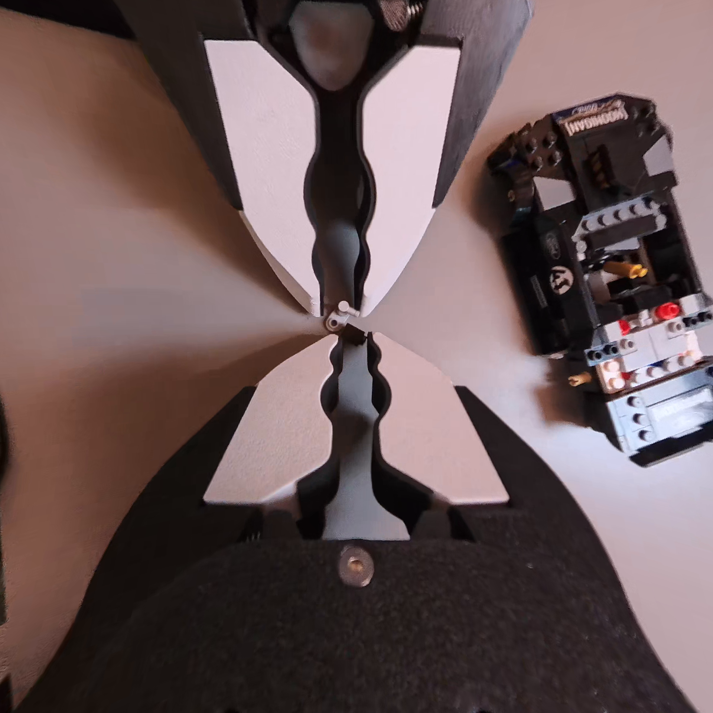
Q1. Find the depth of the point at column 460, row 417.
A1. 3.3in.

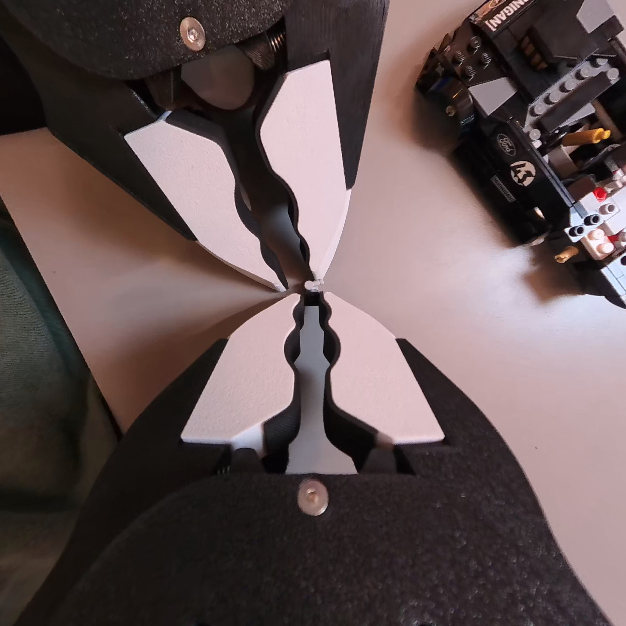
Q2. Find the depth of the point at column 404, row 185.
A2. 5.9in.

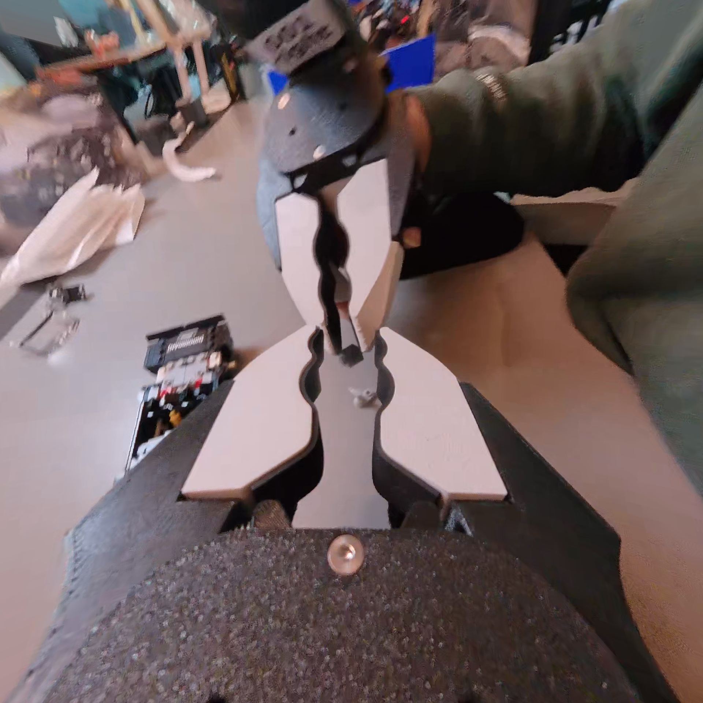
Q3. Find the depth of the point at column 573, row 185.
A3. 11.1in.

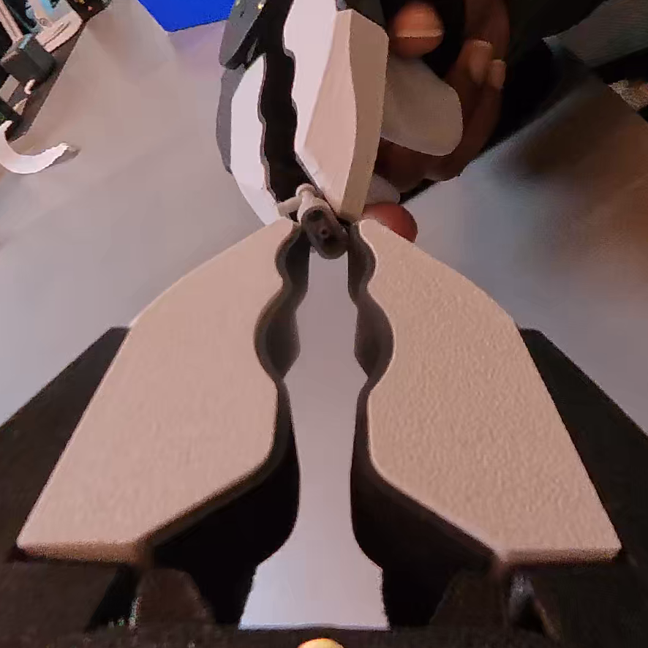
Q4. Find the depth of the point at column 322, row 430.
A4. 9.9in.

